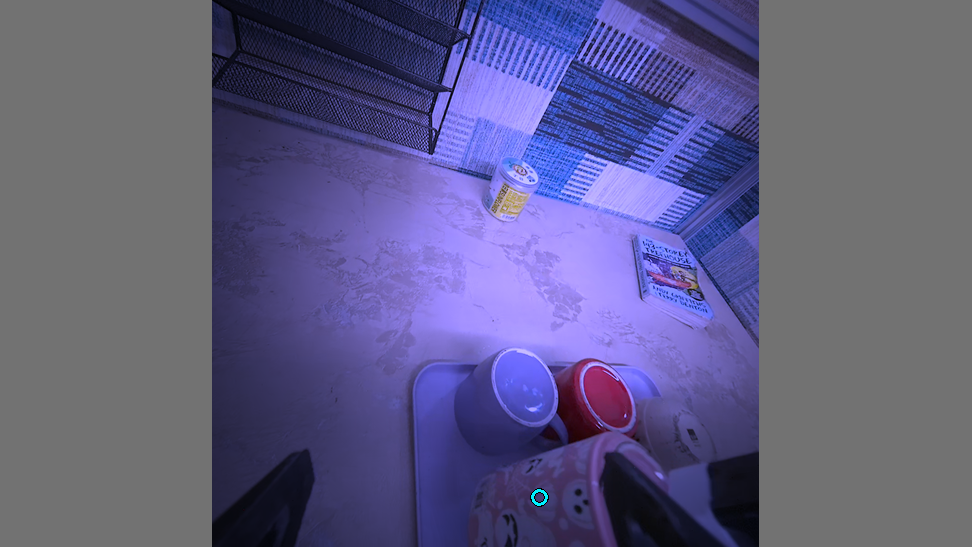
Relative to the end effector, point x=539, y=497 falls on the right.
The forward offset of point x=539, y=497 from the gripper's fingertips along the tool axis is 1.7 inches.
